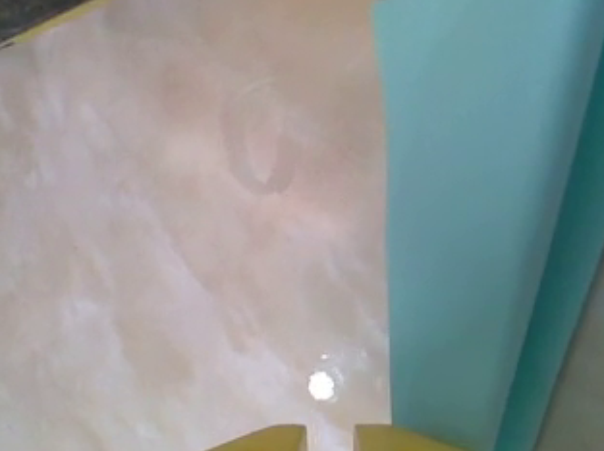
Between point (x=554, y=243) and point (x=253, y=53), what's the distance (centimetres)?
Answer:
6 centimetres
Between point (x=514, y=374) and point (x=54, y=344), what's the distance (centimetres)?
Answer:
12 centimetres
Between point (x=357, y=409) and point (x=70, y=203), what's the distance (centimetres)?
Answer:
9 centimetres
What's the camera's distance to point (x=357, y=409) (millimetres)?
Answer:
120 millimetres
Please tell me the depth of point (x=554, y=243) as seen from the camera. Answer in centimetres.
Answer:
9 centimetres
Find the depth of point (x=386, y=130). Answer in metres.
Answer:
0.11 metres
